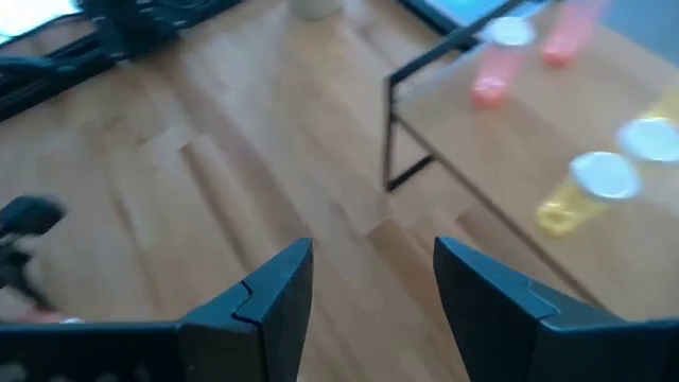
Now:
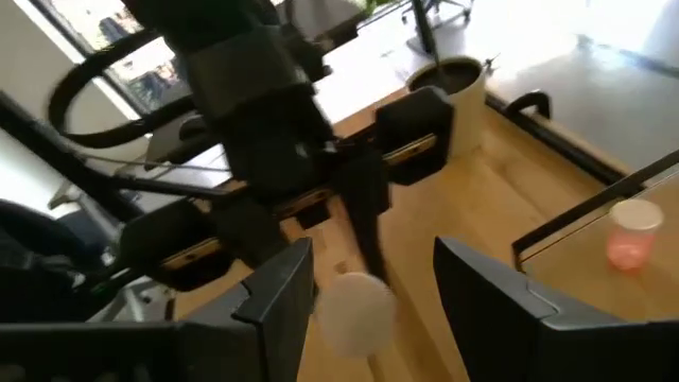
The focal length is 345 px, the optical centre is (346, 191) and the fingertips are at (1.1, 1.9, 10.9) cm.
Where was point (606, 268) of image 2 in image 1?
[472, 103]
